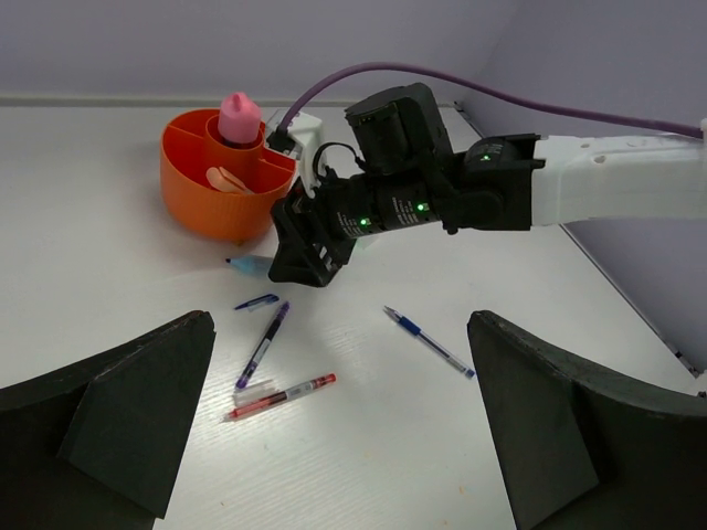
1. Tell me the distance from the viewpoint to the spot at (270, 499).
37 cm.
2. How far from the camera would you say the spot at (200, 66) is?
65 cm.
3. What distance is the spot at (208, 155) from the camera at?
46 cm.
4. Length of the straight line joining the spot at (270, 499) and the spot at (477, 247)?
48 cm.
